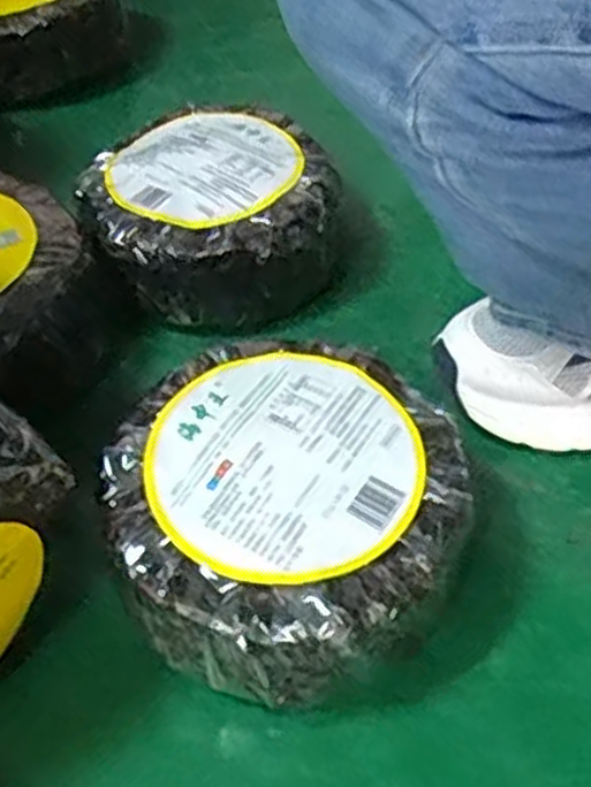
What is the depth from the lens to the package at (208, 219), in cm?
73.6
